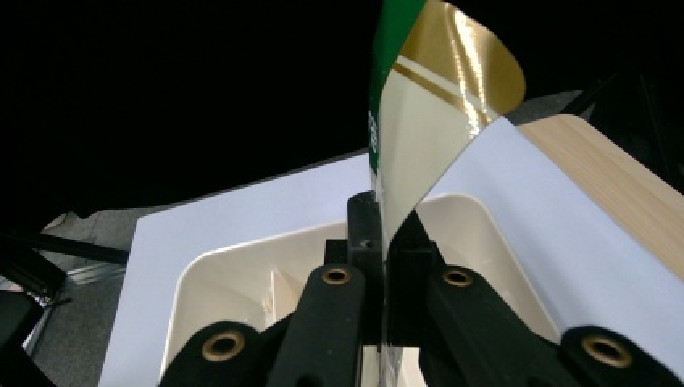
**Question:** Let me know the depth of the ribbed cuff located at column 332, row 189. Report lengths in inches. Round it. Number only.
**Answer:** Not in frame.

**Question:** Where in the image do you see any tray, and how far from the camera (in inches)?
**Answer:** column 234, row 282, 12 inches

